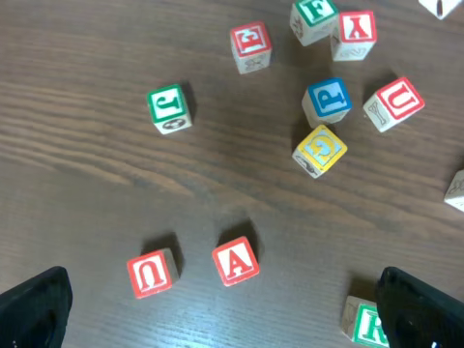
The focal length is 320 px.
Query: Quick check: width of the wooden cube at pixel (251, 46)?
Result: Approx. 0.034 m.
